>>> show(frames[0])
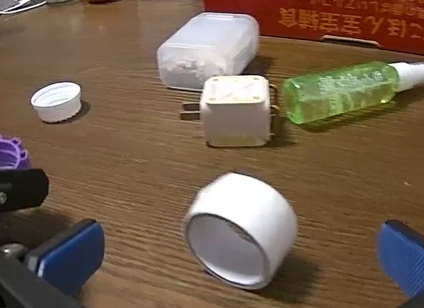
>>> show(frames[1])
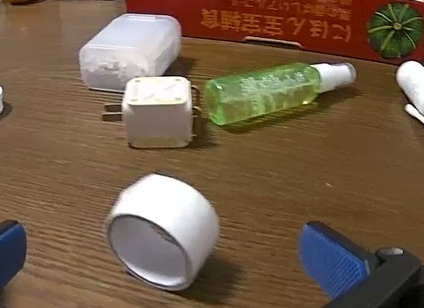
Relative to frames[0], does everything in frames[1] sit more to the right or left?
Left.
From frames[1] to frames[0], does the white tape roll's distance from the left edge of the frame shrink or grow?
Grow.
